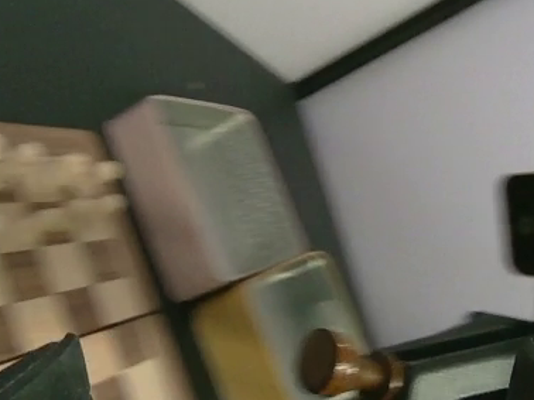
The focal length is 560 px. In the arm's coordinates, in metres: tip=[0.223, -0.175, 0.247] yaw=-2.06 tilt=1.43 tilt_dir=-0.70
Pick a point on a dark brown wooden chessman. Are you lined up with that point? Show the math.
Dark brown wooden chessman: at (334, 369)
Going straight down, the gripper lands: left of the picture
Offset right in the picture ~ 0.030 m
Offset up in the picture ~ 0.020 m
Picture right, in the arm's axes = (cos(yaw), sin(yaw)) = (cos(-2.06), sin(-2.06)) = (-0.470, -0.883)
Picture up, in the arm's axes = (-sin(yaw), cos(yaw)) = (0.883, -0.470)
Move = offset right * picture right + offset up * picture up = 0.030 * (-0.470, -0.883) + 0.020 * (0.883, -0.470) = (0.004, -0.036) m
Goal = tip + move = (0.223, -0.175) + (0.004, -0.036) = (0.227, -0.211) m
Distance to move = sqrt(0.004**2 + (-0.036)**2) = 0.036 m
Lined up (within 0.02 m)? 0.036 >= 0.02, so no
